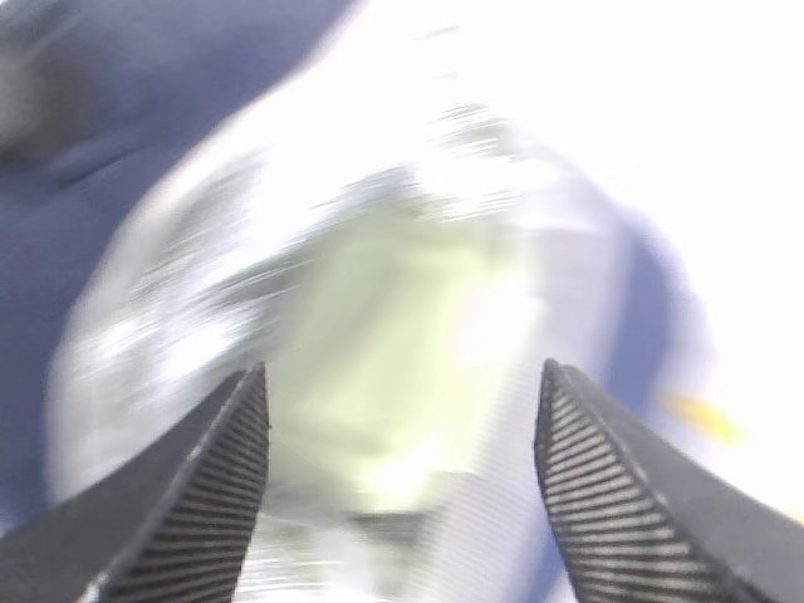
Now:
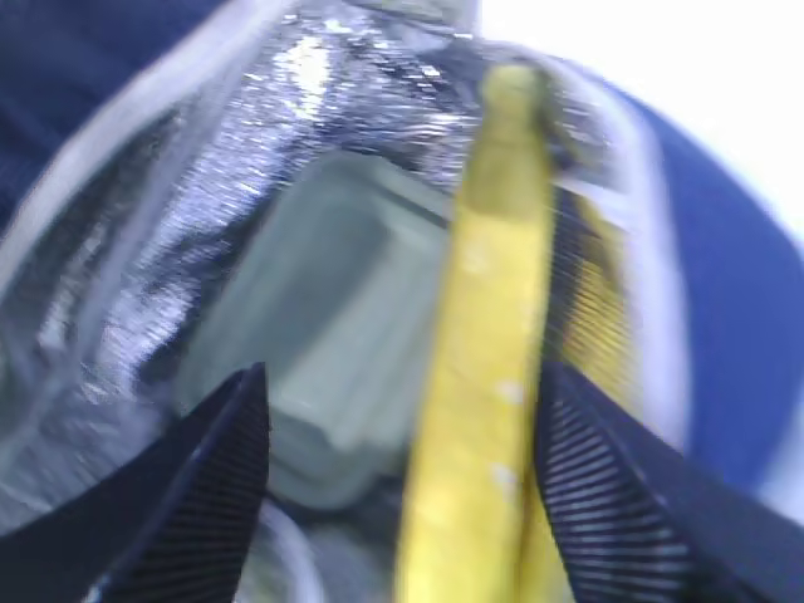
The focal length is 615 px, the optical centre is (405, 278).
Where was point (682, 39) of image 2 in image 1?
out of view
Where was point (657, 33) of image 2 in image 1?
out of view
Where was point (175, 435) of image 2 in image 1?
on the gripper
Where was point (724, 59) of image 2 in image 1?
out of view
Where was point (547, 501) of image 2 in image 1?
on the gripper
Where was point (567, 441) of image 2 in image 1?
on the gripper
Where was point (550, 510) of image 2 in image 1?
on the gripper
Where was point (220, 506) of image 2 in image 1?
on the gripper
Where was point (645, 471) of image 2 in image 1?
on the gripper
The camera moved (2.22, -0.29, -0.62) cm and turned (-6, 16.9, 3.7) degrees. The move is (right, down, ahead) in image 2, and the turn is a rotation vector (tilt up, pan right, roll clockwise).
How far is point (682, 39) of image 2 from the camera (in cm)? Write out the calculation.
In image 1: out of view, so can't triangulate
Depth ~ 31.6 cm
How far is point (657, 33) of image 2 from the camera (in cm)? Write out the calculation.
In image 1: out of view, so can't triangulate
Depth ~ 32.0 cm
